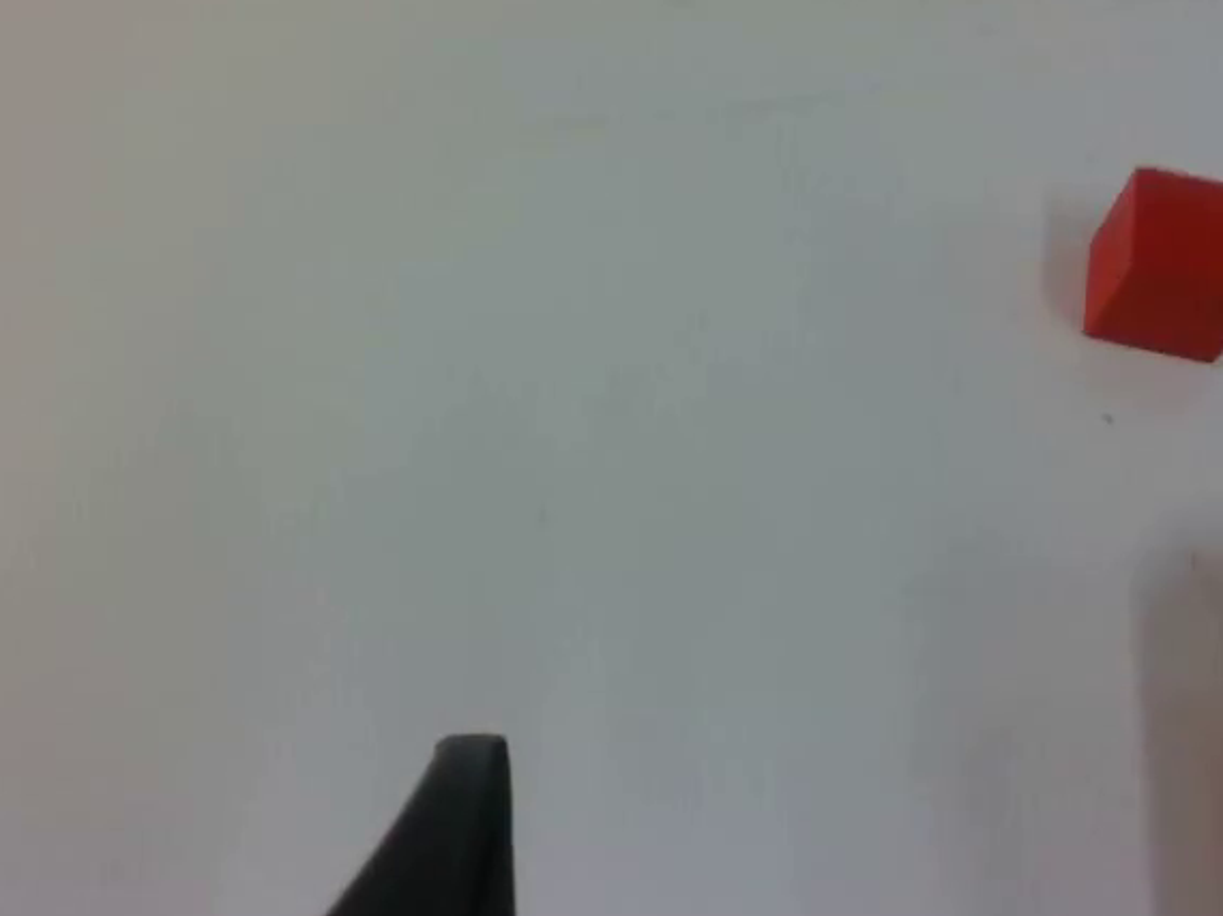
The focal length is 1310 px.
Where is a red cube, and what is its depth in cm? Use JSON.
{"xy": [1155, 267], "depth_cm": 46.7}
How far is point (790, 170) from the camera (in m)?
0.544
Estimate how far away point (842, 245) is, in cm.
52.5
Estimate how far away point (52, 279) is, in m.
0.512
